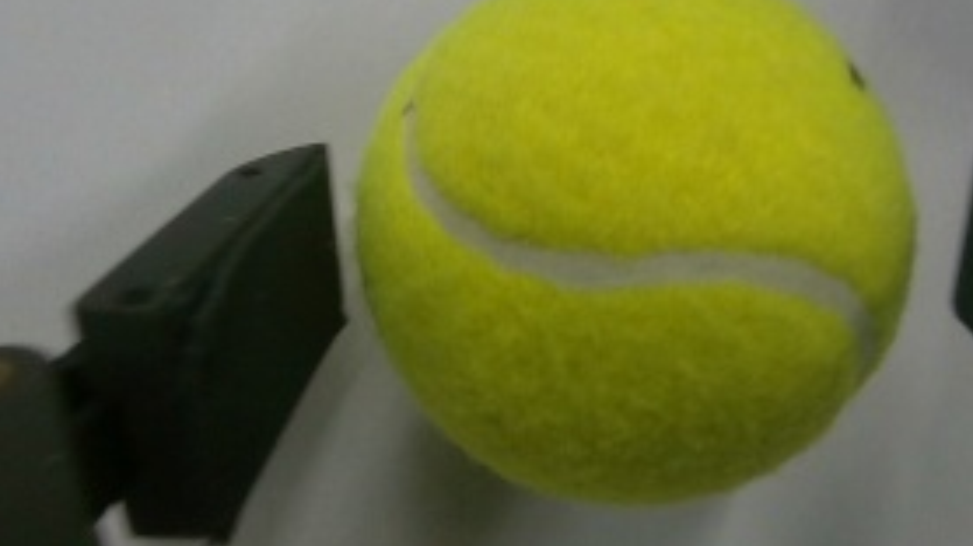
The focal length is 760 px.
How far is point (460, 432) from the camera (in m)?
0.080
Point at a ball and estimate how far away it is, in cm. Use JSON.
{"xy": [635, 229], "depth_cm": 6.6}
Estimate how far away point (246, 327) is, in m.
0.070
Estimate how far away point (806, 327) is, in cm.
7.0
